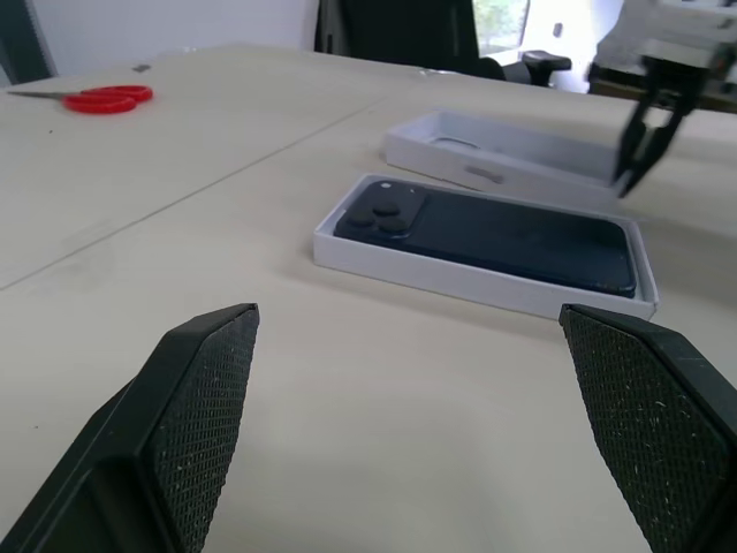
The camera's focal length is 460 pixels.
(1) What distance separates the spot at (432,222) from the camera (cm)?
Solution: Seen from the camera, the spot at (432,222) lies at a depth of 27.1 cm.
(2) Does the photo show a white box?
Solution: Yep.
